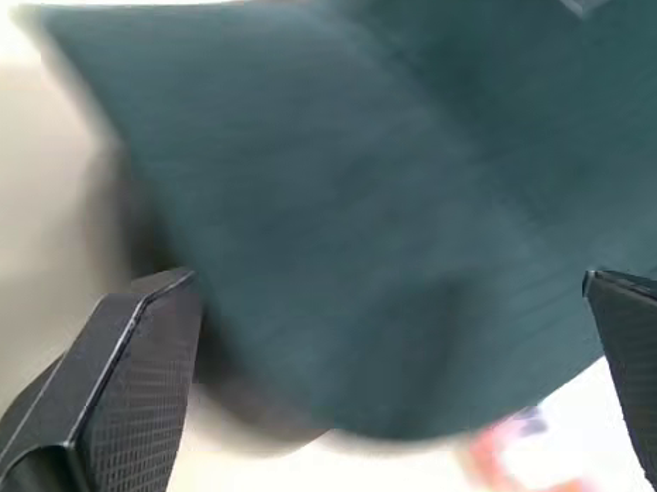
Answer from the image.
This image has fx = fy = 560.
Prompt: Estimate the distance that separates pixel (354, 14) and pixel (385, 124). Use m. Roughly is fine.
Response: 0.05

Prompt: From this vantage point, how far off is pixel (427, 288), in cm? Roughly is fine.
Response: 12

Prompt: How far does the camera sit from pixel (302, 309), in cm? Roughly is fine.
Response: 10

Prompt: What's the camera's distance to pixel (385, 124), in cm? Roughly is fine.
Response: 14

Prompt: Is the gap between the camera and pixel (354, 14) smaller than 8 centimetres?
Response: no

